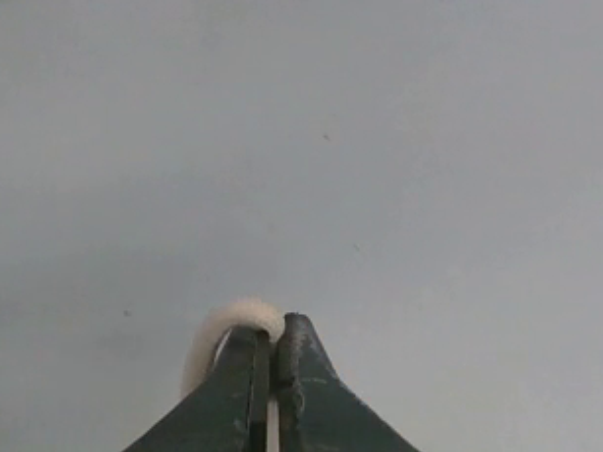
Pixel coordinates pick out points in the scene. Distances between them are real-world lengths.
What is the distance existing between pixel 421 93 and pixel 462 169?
0.099 feet

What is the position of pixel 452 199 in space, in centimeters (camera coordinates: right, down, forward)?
(5.1, -0.9, 26.2)

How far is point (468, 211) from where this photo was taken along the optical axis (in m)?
0.26

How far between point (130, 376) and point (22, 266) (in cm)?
5.1

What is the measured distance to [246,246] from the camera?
255mm

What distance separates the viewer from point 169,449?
8.5cm

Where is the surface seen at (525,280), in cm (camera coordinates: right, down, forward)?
(7.5, 1.8, 25.9)

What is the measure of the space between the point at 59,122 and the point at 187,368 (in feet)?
0.31

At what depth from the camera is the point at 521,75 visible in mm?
270

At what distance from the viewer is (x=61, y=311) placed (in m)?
0.25

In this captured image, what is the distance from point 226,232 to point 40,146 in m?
0.07

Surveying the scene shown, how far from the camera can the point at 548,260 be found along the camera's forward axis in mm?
261

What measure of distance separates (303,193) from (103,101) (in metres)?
0.07

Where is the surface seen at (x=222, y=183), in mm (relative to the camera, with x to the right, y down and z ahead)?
(-26, -14, 258)

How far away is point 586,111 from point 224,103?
0.12m

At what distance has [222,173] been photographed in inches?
10.18

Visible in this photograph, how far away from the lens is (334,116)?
26.4cm

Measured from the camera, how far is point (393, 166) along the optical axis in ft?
0.86
